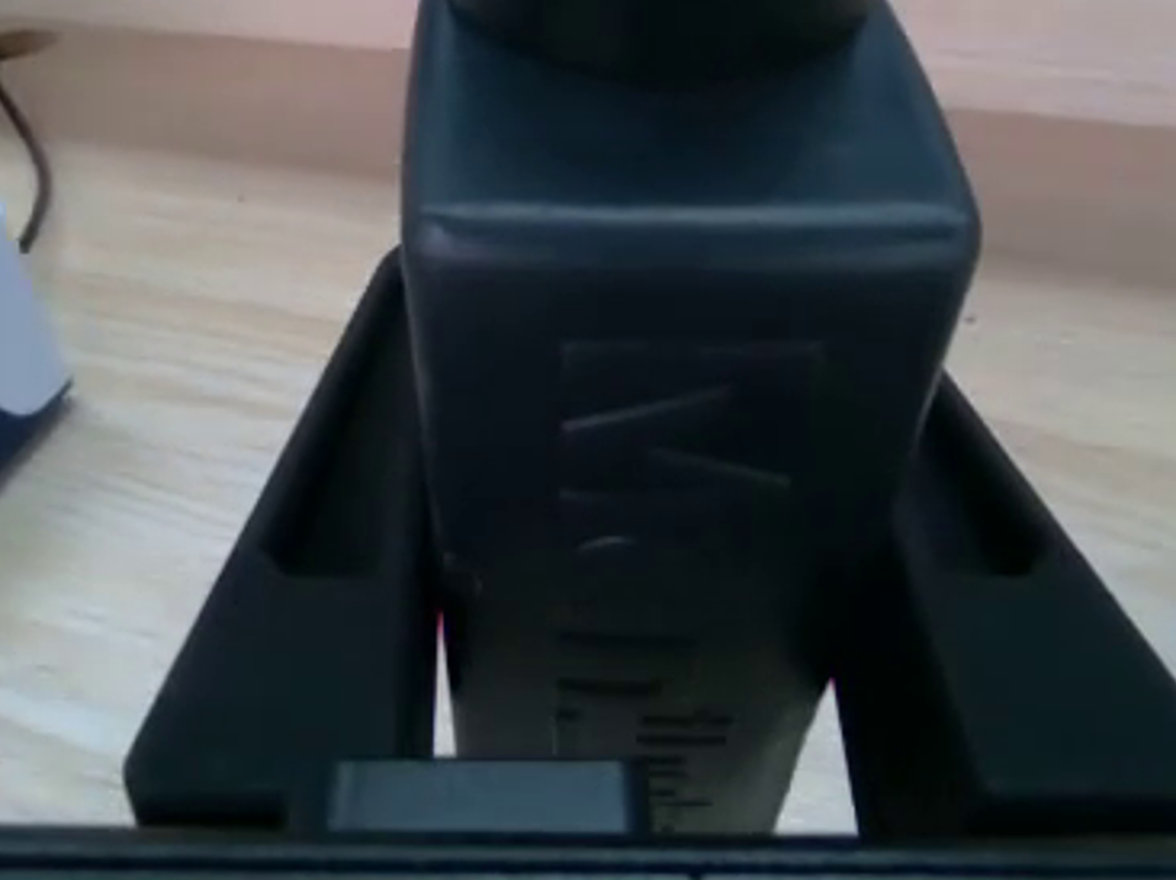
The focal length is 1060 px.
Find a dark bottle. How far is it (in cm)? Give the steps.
Pixel: (692, 229)
Edges: (406, 279), (968, 279)
Size in the image = 968 − 406 = 562 px
Real size ≈ 3.4 cm
Distance = focal length × real size / size in the image = 1060 × 3.4 / 562 = 6.4 cm
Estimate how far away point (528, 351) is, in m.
0.07
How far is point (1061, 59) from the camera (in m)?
0.45
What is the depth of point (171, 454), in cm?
31.2
